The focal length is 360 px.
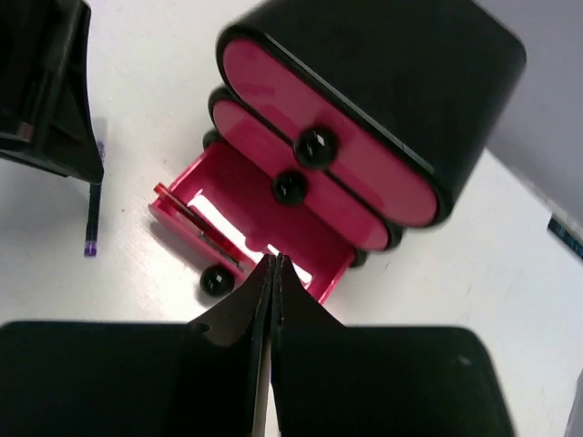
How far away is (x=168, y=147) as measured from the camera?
0.370 metres

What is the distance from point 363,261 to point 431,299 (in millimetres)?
118

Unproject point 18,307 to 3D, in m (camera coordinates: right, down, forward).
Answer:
(-0.219, 0.067, 0.282)

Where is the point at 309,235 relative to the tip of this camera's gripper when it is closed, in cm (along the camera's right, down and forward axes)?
(2.4, -0.5, 21.7)

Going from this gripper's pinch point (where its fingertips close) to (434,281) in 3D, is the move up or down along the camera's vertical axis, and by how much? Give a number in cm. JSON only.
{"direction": "down", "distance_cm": 5.0}

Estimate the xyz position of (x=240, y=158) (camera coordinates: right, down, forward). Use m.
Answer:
(-0.052, -0.066, 0.362)

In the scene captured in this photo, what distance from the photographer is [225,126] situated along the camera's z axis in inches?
11.83

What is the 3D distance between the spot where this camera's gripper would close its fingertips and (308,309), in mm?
61

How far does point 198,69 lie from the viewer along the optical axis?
41.6 cm

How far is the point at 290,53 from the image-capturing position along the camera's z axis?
0.216m

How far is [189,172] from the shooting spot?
0.322 metres

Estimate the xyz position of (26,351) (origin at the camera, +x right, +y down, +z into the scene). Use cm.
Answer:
(-2.4, 1.2, 3.2)

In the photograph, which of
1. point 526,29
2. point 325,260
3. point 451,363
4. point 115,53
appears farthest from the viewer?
point 526,29

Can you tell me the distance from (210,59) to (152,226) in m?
0.222

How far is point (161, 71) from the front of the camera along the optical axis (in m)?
0.400

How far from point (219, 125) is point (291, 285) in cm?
23.1

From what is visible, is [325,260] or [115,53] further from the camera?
[115,53]

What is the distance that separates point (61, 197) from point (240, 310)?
30.9 cm

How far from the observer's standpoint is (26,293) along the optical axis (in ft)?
0.942

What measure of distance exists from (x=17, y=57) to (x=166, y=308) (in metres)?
0.211

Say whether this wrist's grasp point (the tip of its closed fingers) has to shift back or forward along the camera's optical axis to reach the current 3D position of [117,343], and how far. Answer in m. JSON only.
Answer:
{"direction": "back", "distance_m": 0.117}

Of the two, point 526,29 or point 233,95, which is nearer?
point 233,95

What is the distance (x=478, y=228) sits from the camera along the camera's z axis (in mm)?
459

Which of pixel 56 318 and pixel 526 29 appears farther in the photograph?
pixel 526 29

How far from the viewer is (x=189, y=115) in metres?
0.391

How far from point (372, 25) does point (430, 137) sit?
0.093 m

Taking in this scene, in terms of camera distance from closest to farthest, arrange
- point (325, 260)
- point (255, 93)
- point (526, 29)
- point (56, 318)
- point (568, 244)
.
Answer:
1. point (255, 93)
2. point (56, 318)
3. point (325, 260)
4. point (526, 29)
5. point (568, 244)
